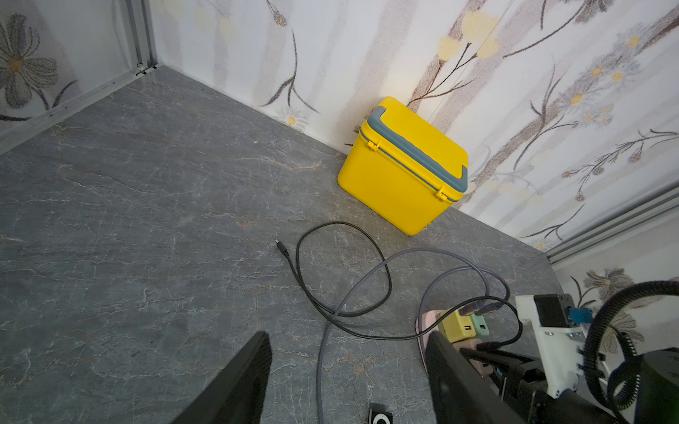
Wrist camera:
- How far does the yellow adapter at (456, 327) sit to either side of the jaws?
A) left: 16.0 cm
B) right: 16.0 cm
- B)
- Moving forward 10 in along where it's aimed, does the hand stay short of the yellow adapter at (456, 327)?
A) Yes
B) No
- B)
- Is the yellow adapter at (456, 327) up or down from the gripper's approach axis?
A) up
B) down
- B)
